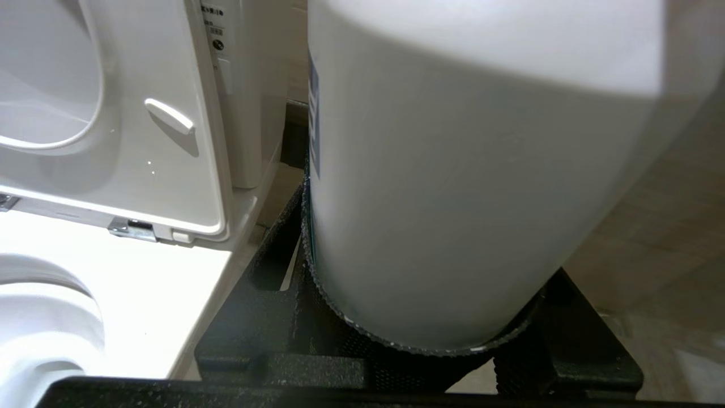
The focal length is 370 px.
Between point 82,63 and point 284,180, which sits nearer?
point 82,63

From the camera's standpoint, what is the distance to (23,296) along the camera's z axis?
43.5 centimetres

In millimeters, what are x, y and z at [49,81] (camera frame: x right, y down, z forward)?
(-285, -111, 327)

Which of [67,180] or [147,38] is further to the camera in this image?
[67,180]

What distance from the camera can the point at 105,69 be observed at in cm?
28.7

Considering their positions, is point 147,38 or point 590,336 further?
point 147,38

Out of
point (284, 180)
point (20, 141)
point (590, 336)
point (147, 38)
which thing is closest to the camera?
point (590, 336)

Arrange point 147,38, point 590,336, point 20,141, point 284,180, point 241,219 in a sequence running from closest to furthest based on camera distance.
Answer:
point 590,336 → point 147,38 → point 20,141 → point 241,219 → point 284,180

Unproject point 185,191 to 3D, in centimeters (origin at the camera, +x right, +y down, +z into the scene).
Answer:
(-18.6, -1.4, 37.8)

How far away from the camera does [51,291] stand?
433mm

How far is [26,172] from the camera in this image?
37.8cm

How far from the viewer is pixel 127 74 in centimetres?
29.6

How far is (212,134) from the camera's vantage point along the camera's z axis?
1.095 feet

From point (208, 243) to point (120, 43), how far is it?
236mm

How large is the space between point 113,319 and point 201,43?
0.295 m

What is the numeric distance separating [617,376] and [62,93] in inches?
17.31

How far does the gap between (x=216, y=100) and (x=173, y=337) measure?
0.812 ft

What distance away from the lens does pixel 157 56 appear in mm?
285

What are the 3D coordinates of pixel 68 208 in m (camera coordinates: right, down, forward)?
(-0.333, 0.004, 0.407)

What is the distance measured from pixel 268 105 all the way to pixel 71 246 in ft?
0.902

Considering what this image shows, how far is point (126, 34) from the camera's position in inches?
10.82

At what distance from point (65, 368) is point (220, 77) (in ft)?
1.591

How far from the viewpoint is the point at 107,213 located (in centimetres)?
40.4
